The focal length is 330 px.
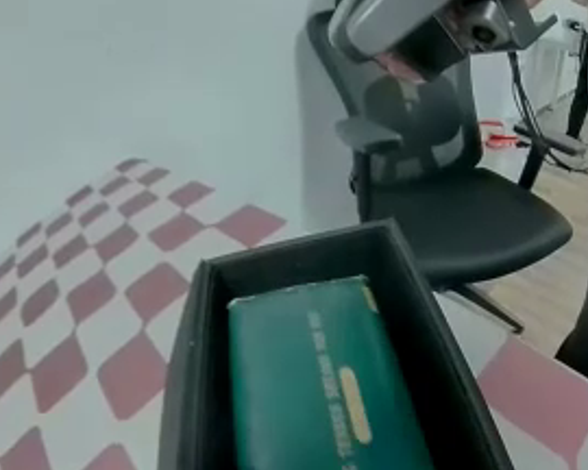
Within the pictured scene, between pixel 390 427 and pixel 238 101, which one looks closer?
pixel 390 427

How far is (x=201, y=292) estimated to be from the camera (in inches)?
7.22

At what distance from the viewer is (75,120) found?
0.71 m

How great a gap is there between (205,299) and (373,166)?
1.02m

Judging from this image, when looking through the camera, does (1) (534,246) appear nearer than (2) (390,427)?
No

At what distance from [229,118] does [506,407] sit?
0.97 meters

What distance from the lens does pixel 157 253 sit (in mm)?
422

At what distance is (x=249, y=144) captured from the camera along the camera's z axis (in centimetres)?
104.3

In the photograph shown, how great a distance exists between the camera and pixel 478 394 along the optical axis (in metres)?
0.10

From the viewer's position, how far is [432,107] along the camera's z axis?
1.03m

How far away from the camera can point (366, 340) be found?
13.6 centimetres

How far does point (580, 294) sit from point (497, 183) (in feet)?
2.16

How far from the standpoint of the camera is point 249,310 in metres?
0.17

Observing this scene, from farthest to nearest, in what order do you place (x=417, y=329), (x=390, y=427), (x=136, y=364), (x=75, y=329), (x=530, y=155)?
(x=530, y=155)
(x=75, y=329)
(x=136, y=364)
(x=417, y=329)
(x=390, y=427)

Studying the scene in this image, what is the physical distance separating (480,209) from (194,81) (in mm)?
823

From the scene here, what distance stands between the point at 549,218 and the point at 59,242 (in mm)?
1124

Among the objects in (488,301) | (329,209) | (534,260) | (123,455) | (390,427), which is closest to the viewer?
(390,427)

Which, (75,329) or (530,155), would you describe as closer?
(75,329)

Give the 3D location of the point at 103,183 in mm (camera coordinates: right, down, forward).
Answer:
(-428, -134, 739)

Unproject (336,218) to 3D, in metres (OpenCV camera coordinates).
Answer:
(0.176, -0.072, 1.411)

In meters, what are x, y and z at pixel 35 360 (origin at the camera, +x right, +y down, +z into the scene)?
(-0.308, 0.122, 0.323)

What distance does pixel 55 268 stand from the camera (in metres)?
0.49

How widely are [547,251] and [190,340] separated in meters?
0.86
